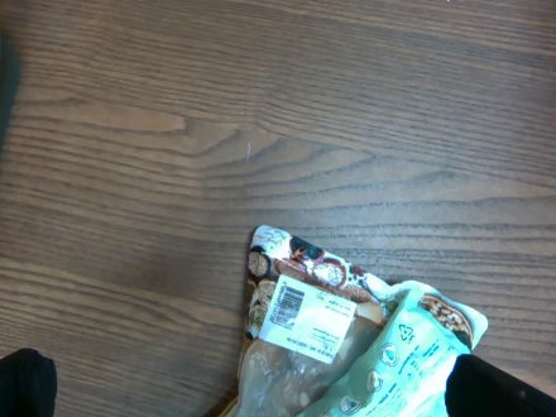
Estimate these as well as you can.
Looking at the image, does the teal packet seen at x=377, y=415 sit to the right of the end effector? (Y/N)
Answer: Y
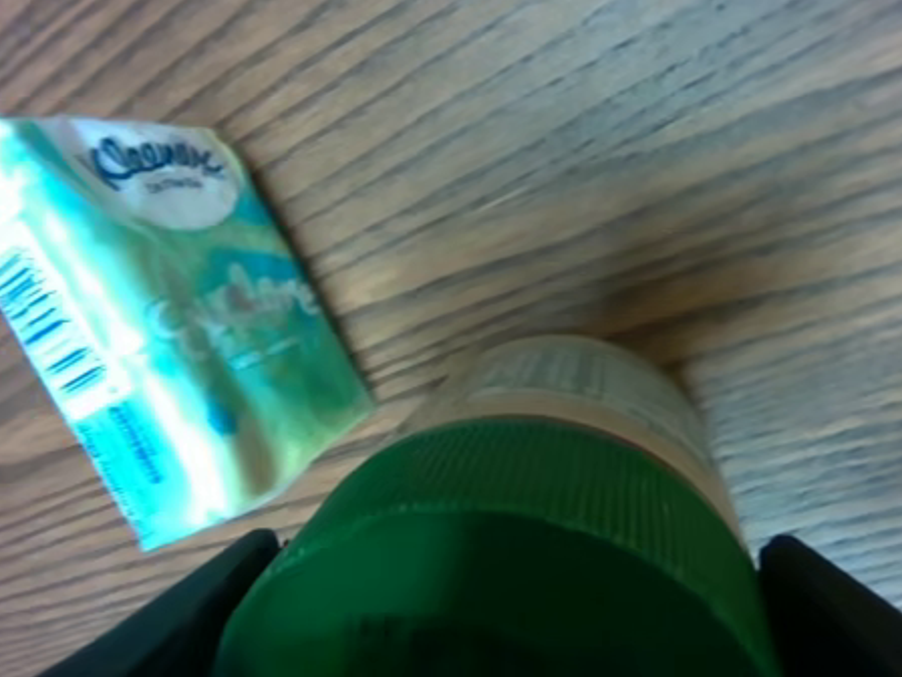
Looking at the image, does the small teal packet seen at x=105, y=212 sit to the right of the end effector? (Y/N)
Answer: N
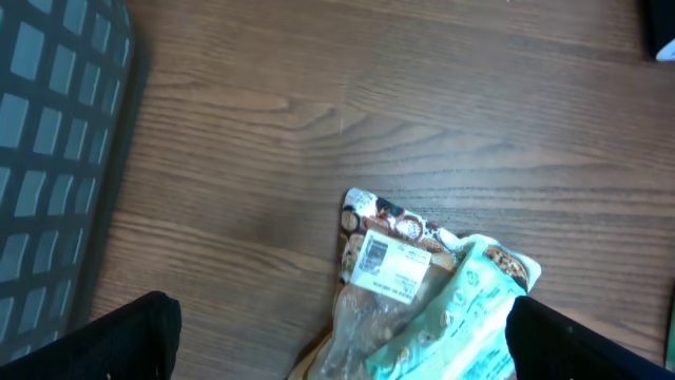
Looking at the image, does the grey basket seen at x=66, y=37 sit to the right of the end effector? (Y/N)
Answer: N
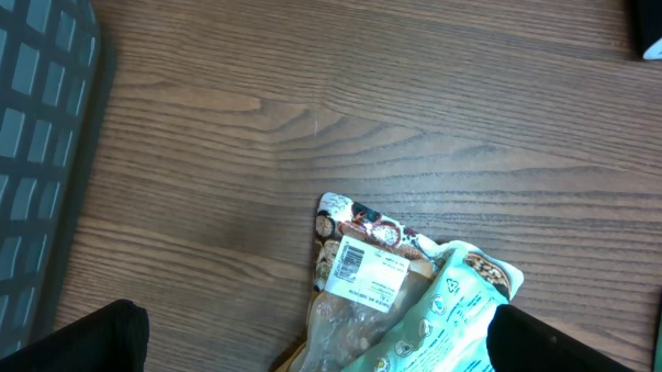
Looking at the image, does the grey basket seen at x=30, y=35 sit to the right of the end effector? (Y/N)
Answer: N
